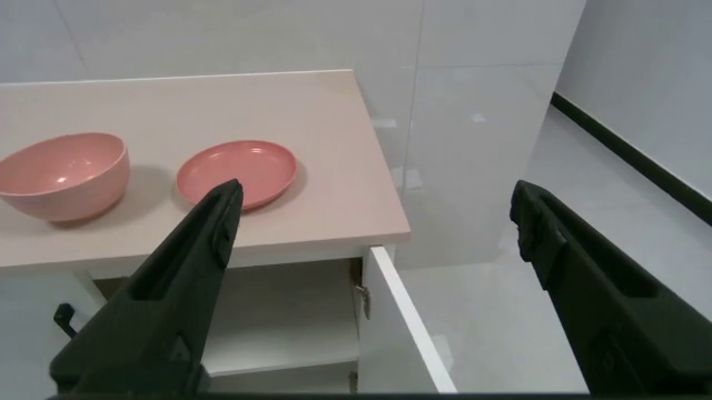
Let me know the depth of pixel (639,201). Report lengths in millimetres. Looks like 1466 millimeters.
Looking at this photo, what's the depth of the pink bowl at pixel (61,176)? Report lengths in millimetres. About 489 millimeters.
Is the cabinet at pixel (278,322) at less than 1000 millimeters from the camera? yes
From where this photo was taken, how far away is pixel (456,272)? Report lengths in millimetres. Estimated at 1256 millimeters.
If you measured straight from pixel (656,195) to the cabinet at pixel (278,322) with a ruler, what would you get? Report lengths in millimetres. It comes to 1632 millimeters.
which of pixel (403,67) and pixel (407,351) does the camera see from farther away My answer is pixel (403,67).
Is pixel (468,335) or is pixel (656,195) the farther one from the camera? The more distant is pixel (656,195).
